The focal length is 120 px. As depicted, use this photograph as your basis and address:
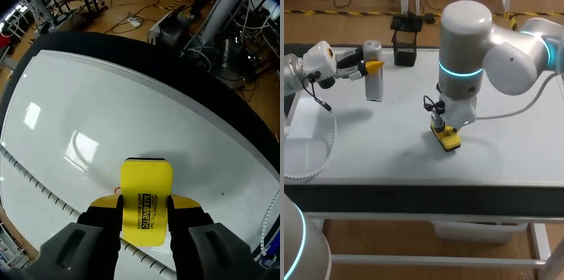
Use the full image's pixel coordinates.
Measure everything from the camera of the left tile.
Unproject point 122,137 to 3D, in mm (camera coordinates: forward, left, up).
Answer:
(159, 22, 3)

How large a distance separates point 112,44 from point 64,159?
0.21 metres

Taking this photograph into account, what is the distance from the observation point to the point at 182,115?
0.16 m

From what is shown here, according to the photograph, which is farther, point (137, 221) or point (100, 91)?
point (100, 91)

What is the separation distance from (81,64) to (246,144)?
0.31m

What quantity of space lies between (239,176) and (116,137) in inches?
8.21

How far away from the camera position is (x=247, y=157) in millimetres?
149

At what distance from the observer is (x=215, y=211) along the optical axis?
0.491 ft

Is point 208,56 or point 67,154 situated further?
point 208,56

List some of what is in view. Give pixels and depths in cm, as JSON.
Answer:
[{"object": "eraser", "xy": [146, 187], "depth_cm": 9.9}]

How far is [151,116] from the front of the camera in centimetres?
15.8

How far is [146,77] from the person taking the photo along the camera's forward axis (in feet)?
0.53

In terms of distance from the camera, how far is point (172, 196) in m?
0.10

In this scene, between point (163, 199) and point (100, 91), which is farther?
point (100, 91)

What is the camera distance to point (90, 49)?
0.17 metres

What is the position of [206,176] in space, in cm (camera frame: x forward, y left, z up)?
(15.3, -9.5, -5.2)

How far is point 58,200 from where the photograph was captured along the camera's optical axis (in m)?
0.16

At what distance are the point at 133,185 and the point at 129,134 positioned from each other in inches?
2.96
